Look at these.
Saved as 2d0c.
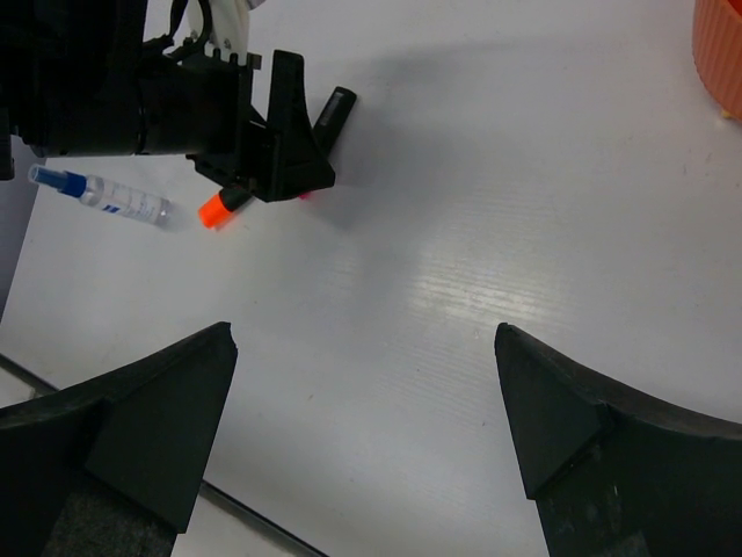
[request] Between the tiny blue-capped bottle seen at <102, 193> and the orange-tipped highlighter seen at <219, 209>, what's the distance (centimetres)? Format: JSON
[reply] {"answer_cm": 11.3}
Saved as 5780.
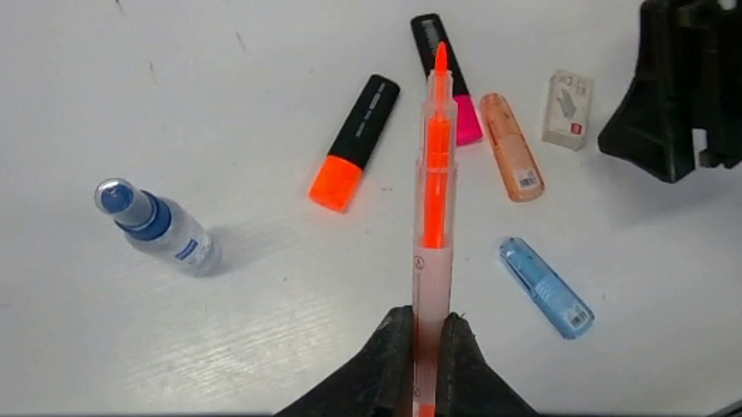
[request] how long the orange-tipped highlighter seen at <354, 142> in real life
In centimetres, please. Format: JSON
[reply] {"answer_cm": 10.5}
